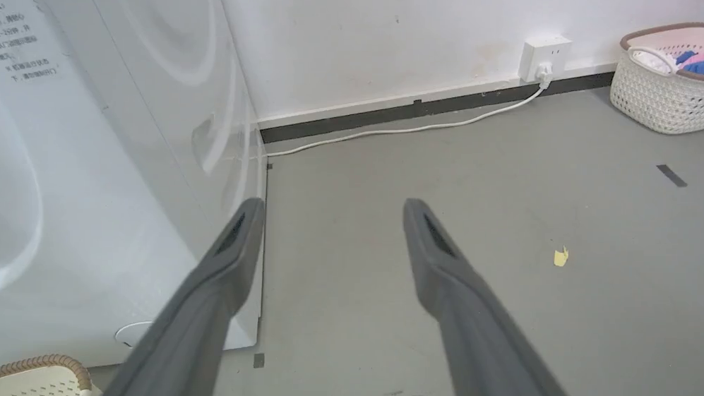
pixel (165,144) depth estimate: 29.7 cm
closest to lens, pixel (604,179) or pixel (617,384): pixel (617,384)
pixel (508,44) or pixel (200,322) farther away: pixel (508,44)
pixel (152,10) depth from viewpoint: 30.4 cm
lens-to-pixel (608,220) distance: 63.3 cm
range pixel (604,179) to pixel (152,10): 79.8 cm
